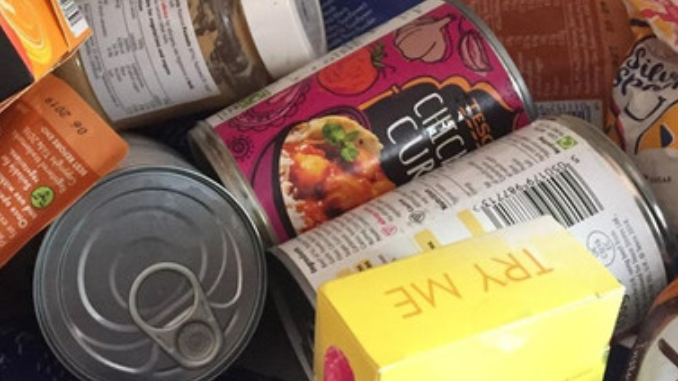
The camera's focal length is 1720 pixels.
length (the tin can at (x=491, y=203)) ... 12 cm
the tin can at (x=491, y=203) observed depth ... 54 cm
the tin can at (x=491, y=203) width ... 7 cm
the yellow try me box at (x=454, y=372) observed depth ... 43 cm
